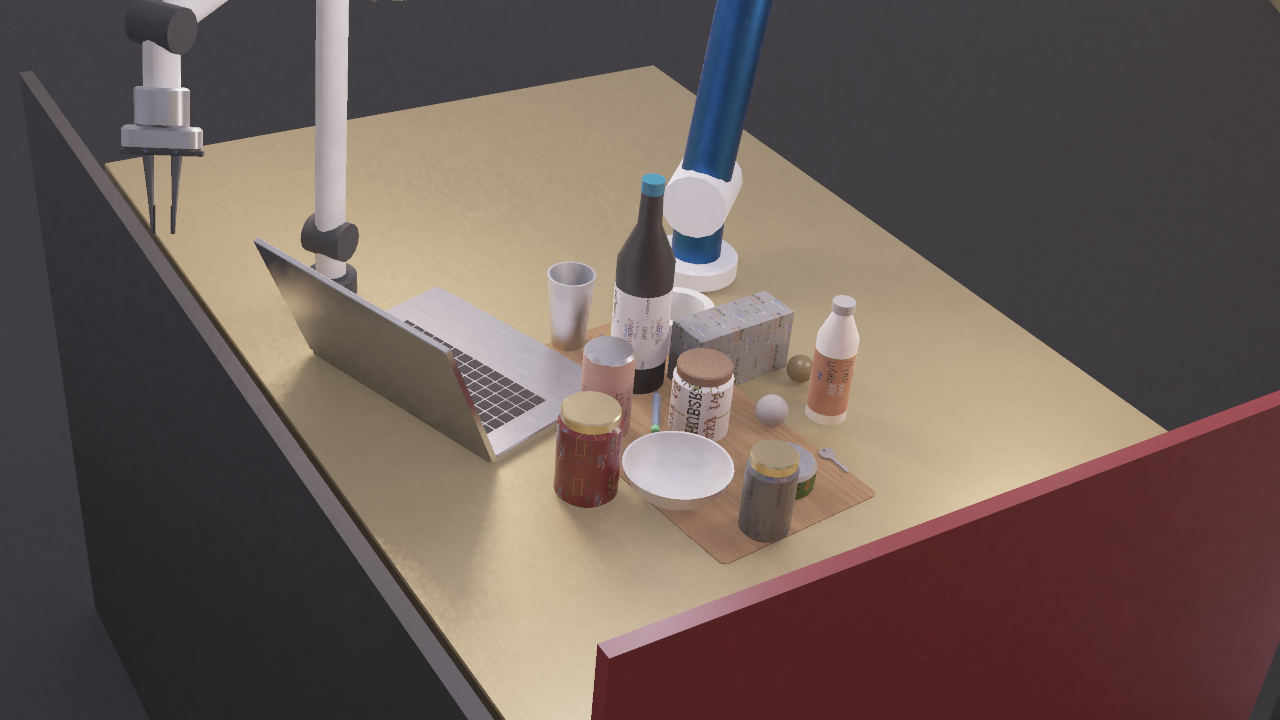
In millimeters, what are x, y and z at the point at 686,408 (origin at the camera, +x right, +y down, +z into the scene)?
(59, 61, 2055)

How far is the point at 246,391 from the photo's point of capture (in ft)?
5.980

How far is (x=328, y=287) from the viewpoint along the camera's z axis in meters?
1.961

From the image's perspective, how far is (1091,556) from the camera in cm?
174.9

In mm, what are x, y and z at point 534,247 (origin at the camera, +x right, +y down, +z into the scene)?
(-160, -171, 2479)

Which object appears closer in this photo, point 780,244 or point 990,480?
point 990,480

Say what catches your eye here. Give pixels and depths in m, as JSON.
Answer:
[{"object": "cup", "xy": [569, 303], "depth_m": 2.193}, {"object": "bottle", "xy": [833, 364], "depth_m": 2.095}]

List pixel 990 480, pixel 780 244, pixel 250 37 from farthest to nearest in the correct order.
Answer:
pixel 250 37
pixel 780 244
pixel 990 480

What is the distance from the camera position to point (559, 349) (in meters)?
2.246

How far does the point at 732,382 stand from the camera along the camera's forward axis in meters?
2.058

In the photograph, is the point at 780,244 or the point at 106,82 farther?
the point at 106,82

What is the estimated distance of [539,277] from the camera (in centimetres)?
240.6

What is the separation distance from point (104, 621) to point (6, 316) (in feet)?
3.766

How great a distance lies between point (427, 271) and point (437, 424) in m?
0.407

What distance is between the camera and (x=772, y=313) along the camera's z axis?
2193 mm

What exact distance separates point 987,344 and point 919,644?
0.792 metres

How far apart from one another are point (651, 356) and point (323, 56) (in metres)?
0.579

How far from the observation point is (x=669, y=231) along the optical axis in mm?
2554
